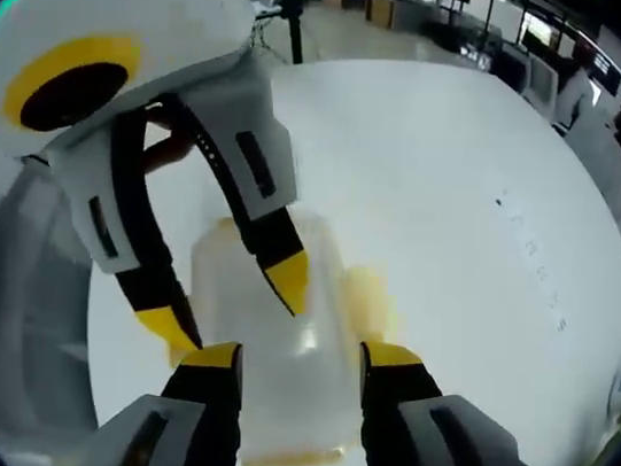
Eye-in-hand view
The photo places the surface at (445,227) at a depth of 25.9 centimeters.
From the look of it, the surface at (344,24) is 313.1 centimeters from the camera.
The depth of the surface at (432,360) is 18.7 centimeters.
